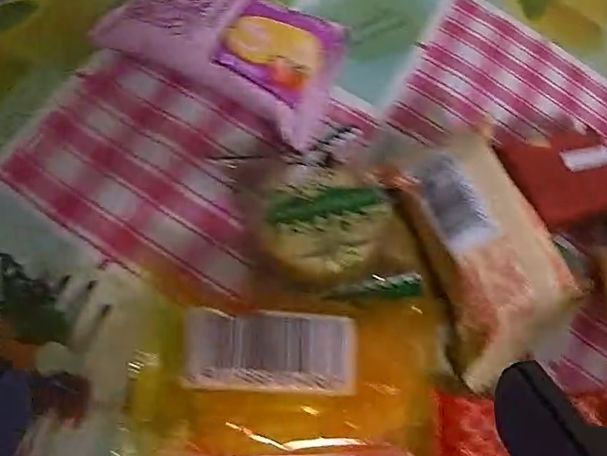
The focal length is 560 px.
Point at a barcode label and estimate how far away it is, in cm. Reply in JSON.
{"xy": [271, 356], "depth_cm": 15.9}
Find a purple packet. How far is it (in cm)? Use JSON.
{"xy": [234, 36], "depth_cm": 21.8}
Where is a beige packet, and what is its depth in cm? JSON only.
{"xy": [489, 255], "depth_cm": 19.4}
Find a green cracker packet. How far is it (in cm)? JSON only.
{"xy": [325, 219], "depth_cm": 20.6}
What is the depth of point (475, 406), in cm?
19.0
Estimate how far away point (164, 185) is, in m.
0.23
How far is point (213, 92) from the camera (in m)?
0.25
